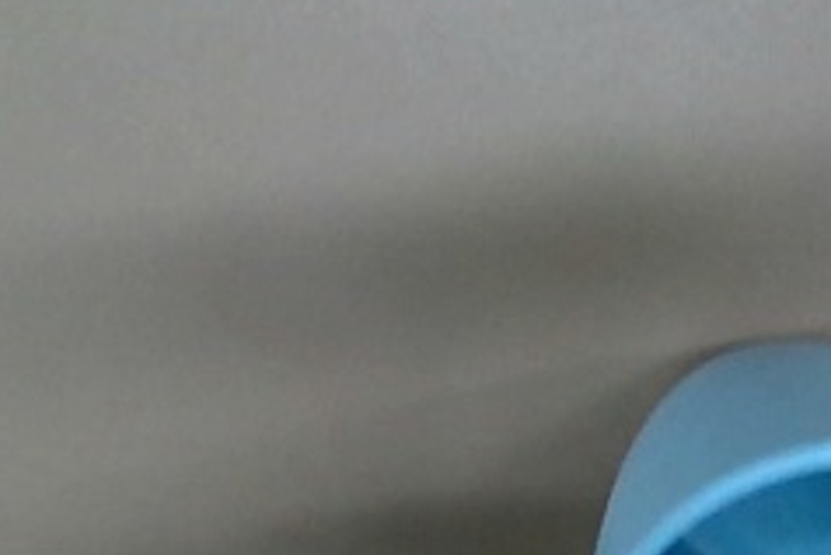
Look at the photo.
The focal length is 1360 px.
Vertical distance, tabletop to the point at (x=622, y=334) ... 0.0 cm.
